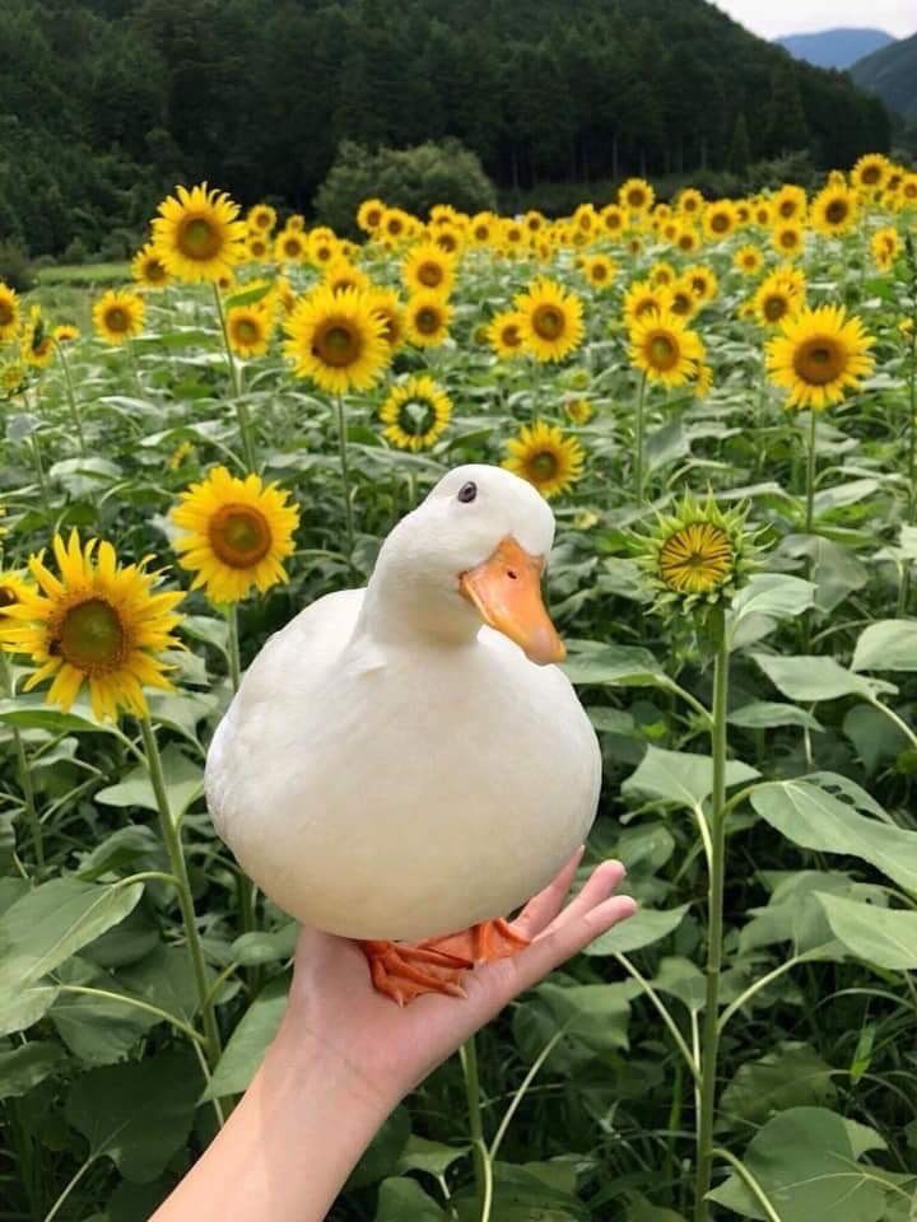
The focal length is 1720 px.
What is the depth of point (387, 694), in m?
0.734
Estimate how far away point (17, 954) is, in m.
0.881
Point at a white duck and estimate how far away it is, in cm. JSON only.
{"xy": [417, 744], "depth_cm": 72.7}
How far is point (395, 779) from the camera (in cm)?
72.5
